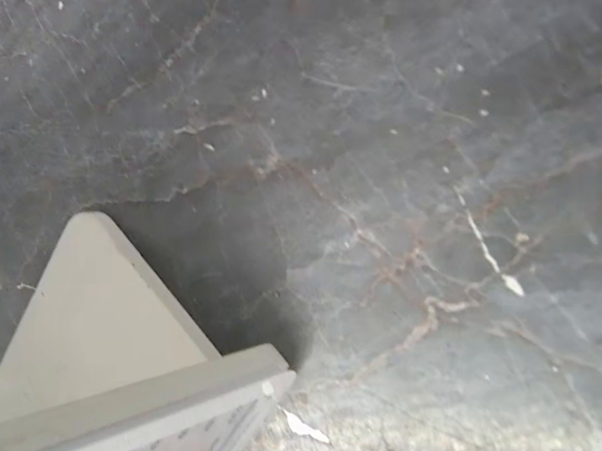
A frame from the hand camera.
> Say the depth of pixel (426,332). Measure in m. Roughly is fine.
0.20m.
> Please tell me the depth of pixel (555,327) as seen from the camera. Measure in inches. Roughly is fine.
8in.
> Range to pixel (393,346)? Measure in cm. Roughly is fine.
20cm.
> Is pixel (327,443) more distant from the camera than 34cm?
No.
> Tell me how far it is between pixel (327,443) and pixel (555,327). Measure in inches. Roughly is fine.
3in.
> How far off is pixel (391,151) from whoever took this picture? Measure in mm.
193mm.
